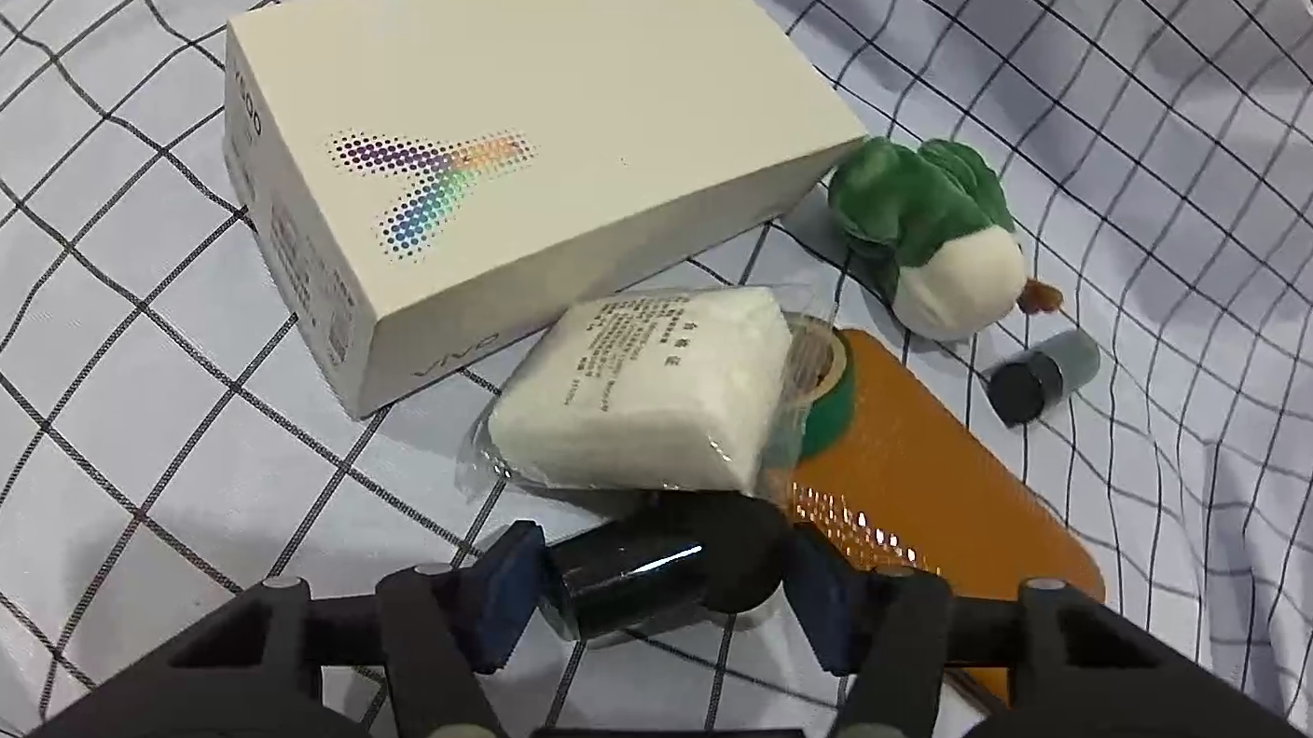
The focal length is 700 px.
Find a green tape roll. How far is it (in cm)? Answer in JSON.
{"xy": [831, 401], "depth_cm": 17.5}
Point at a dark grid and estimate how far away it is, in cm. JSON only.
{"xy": [1235, 506], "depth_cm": 28.9}
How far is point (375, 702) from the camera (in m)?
0.12
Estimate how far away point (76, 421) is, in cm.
12.0
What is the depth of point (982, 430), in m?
0.26
